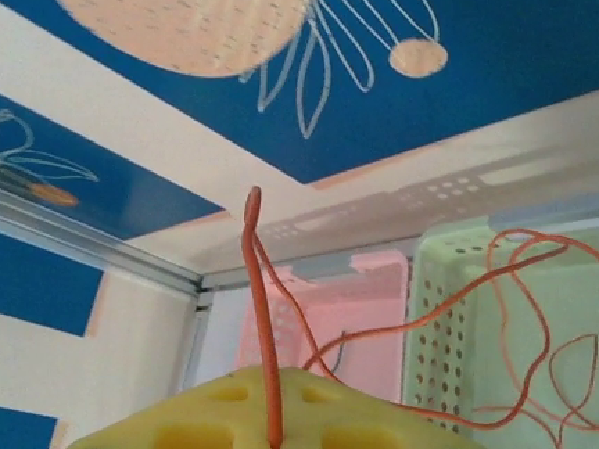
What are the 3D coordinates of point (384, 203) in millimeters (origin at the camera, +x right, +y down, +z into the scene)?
(82, -21, 531)

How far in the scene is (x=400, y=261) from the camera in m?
0.455

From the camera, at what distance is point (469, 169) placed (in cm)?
45.2

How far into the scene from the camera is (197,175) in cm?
54.1

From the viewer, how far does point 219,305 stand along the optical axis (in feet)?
2.536

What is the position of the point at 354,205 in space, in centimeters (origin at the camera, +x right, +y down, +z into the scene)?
(5.4, -1.9, 54.9)

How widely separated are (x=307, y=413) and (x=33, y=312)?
736 mm

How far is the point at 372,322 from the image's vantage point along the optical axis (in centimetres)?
55.6

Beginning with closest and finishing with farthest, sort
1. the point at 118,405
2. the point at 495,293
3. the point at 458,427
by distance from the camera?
the point at 458,427
the point at 495,293
the point at 118,405

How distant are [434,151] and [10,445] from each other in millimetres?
619

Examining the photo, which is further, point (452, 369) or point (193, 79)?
point (452, 369)

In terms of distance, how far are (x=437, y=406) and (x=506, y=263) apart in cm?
12.7

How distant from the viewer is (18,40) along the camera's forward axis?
381mm

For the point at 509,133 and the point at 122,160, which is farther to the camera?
the point at 122,160

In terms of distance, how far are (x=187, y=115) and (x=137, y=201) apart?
0.227 metres

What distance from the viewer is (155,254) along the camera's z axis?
0.814 m

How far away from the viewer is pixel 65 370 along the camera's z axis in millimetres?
732

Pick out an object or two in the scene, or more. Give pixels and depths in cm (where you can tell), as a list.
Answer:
- red-orange cable (262, 309)
- green basket (433, 338): 44.1 cm
